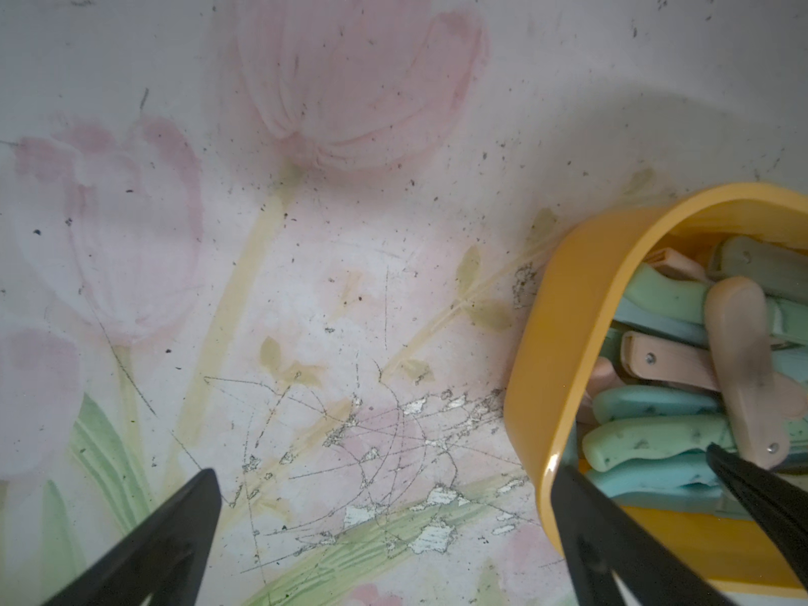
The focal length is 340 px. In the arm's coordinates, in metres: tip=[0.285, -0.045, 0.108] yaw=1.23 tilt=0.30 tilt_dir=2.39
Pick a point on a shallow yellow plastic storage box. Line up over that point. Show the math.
Shallow yellow plastic storage box: pixel (731, 554)
Going straight down, the gripper lands at: (368, 358)
Error right in the image ≈ 0.184 m
Error up in the image ≈ -0.090 m
Image right, in the arm's axes = (cos(yaw), sin(yaw)) = (cos(1.23), sin(1.23)) = (0.334, 0.942)
Image up, in the arm's axes = (-sin(yaw), cos(yaw)) = (-0.942, 0.334)
Move = error right × image right + error up × image up = 0.184 × (0.334, 0.942) + (-0.090) × (-0.942, 0.334) = (0.146, 0.143) m
Goal = tip + move = (0.285, -0.045) + (0.146, 0.143) = (0.431, 0.098) m
Distance to move = √(0.146² + 0.143²) = 0.204 m
Lined up before the move (within 0.02 m)? 0.204 ≥ 0.02, so no
